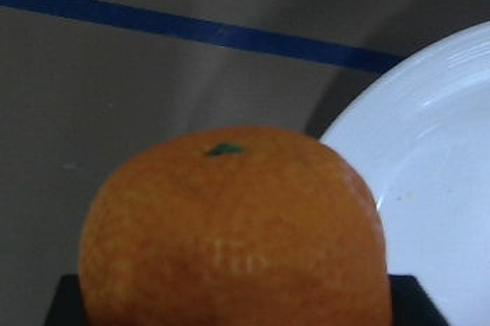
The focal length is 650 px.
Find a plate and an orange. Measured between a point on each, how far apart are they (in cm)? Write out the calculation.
Plate: pixel (485, 144), depth ≈ 31.0 cm
Orange: pixel (237, 287), depth ≈ 12.7 cm
Gap in the image plane ≈ 13.4 cm
Depth gap = 31.0 - 12.7 = 18.3 cm
Distance = √(gap in the image plane² + depth gap²) = √(13.4² + 18.3²) = 22.7 cm
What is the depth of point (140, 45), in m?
0.281
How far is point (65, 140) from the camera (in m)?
0.291
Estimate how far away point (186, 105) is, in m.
0.293
